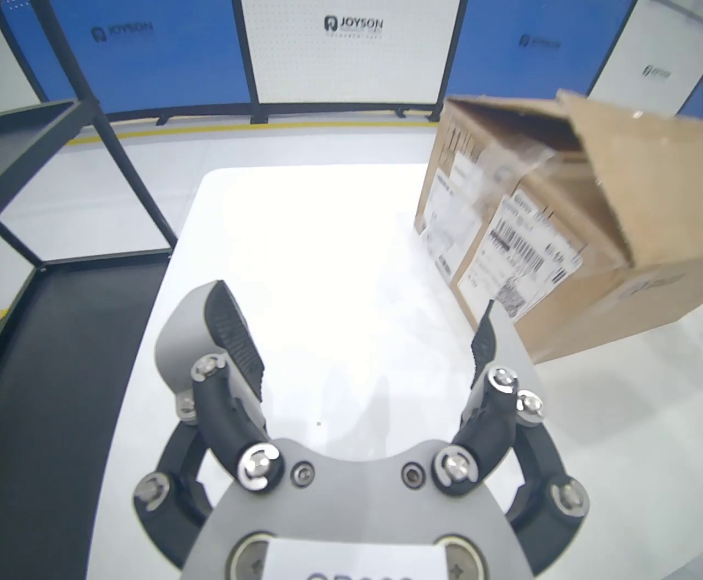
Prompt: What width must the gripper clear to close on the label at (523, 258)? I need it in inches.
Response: 2.8

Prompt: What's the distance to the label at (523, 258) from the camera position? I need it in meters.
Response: 0.194

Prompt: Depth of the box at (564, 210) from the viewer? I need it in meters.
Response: 0.155

